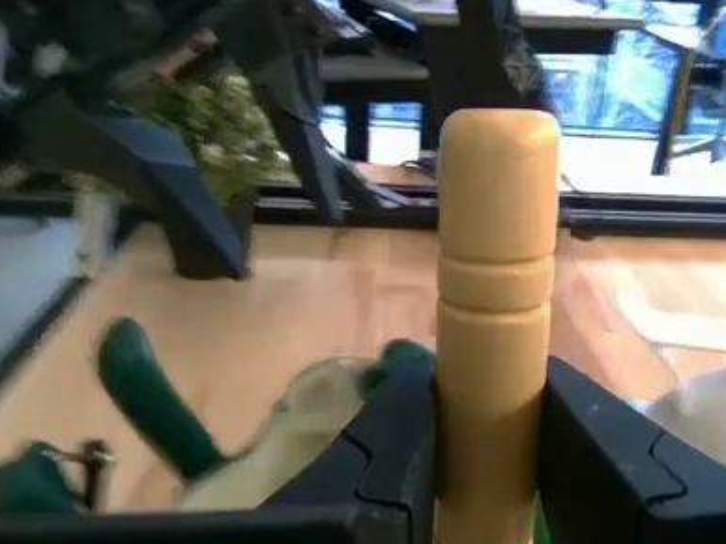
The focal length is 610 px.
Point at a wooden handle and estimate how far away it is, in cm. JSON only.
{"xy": [494, 313], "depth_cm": 8.6}
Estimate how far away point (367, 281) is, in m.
0.516
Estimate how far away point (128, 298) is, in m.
0.472
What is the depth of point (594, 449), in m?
0.071
